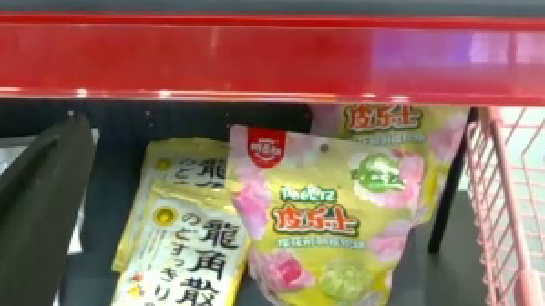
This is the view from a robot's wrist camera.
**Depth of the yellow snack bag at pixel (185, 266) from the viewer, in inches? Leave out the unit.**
24.8

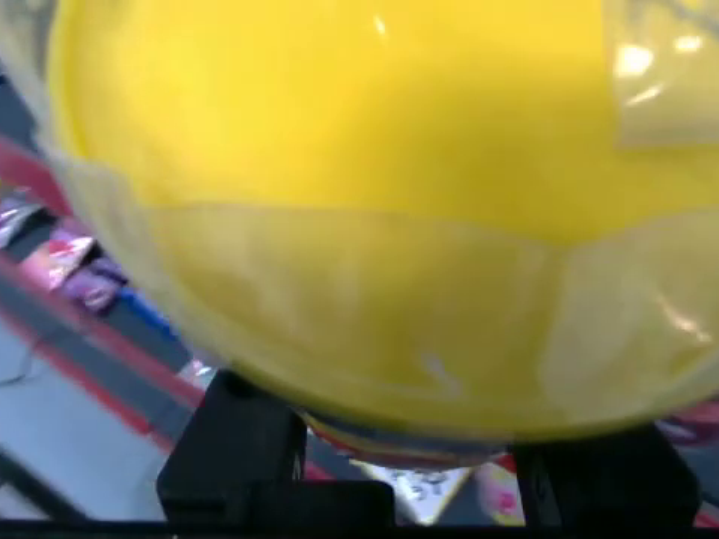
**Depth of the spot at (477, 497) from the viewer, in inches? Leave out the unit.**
25.2

